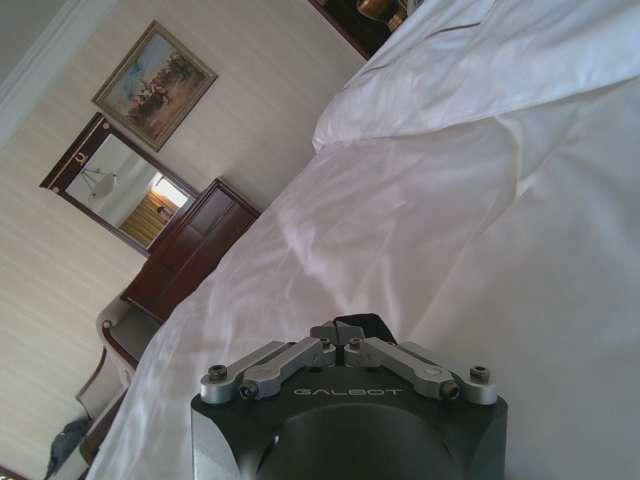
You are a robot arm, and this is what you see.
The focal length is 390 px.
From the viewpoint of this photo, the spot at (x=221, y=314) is 82 cm away.
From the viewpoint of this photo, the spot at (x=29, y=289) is 327 cm away.
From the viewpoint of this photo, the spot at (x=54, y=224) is 321 cm away.
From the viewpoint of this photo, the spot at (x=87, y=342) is 343 cm away.
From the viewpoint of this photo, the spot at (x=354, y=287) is 42 cm away.
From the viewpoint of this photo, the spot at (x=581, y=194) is 23 cm away.
